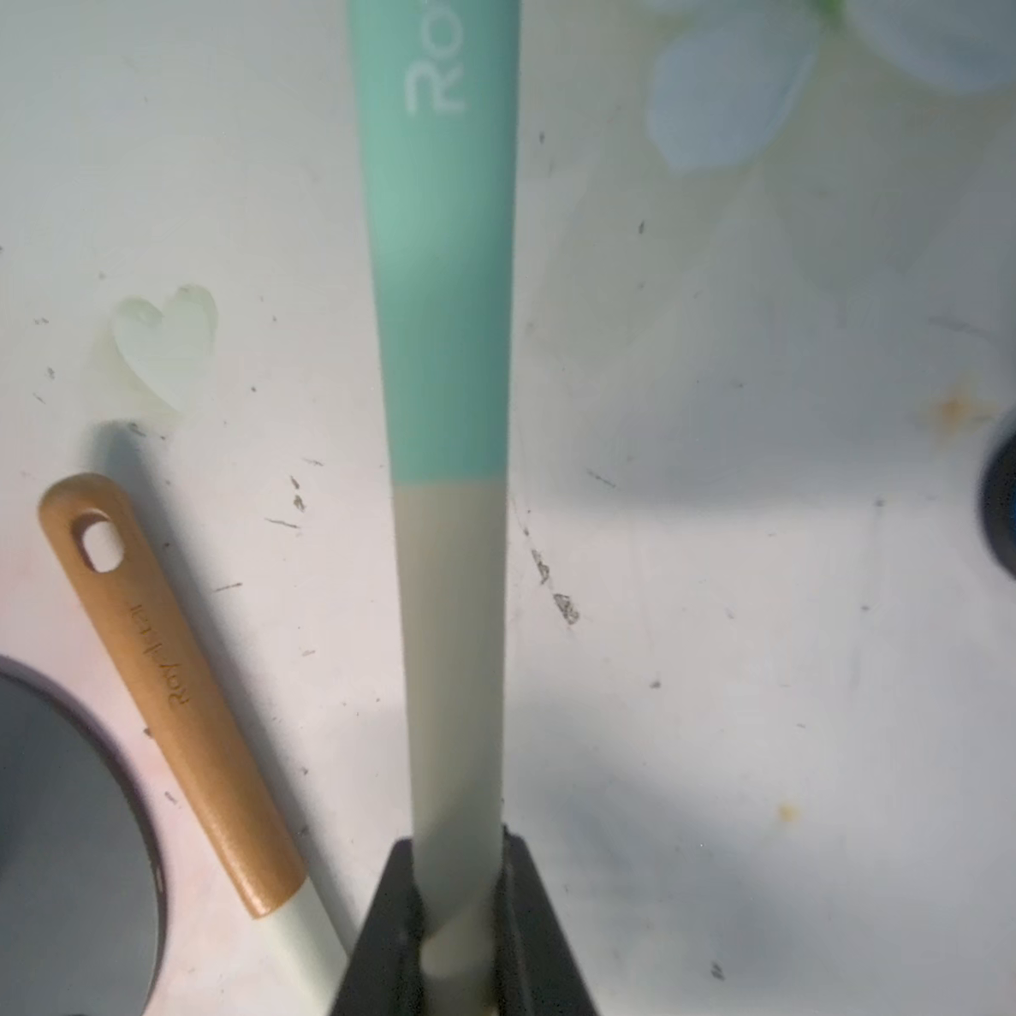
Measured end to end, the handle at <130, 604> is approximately 127 mm.
